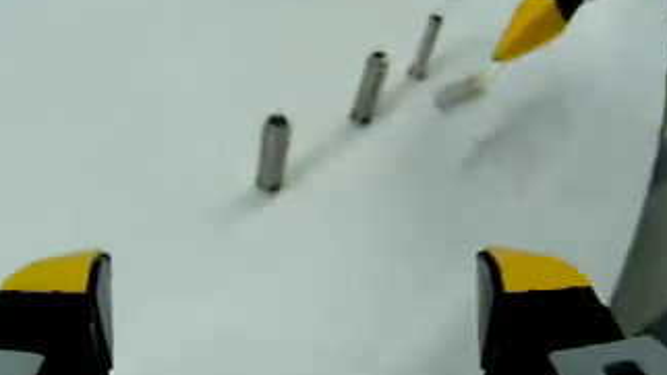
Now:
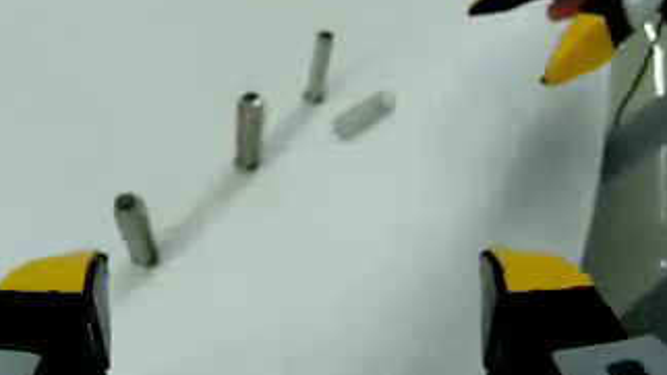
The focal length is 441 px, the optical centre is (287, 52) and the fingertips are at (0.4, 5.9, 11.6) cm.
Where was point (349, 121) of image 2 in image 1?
[446, 96]
